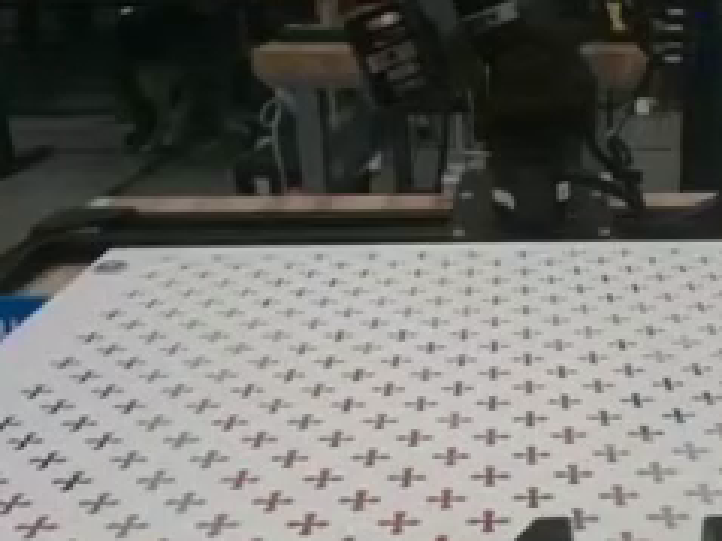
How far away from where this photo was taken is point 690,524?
0.17 m

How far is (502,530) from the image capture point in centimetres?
17.4

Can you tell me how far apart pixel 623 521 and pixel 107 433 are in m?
0.11

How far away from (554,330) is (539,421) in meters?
0.05

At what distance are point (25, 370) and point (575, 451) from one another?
13.9cm

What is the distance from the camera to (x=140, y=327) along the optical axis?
27.9 centimetres

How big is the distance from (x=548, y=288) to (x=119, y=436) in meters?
0.13

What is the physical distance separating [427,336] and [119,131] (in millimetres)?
5311

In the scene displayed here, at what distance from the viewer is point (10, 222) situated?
408.1 cm

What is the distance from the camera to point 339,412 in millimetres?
224

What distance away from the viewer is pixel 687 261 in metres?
0.30

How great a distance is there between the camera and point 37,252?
80.1 cm

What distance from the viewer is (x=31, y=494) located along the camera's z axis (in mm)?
201

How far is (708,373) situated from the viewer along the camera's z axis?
227mm

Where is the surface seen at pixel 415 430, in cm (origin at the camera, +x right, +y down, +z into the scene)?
(1.2, 3.5, 21.3)

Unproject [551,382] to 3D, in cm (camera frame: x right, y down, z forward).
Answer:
(4.5, 2.6, 22.9)

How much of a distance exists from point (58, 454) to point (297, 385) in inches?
2.09

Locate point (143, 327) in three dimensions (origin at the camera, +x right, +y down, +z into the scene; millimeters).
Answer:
(-57, 16, 279)
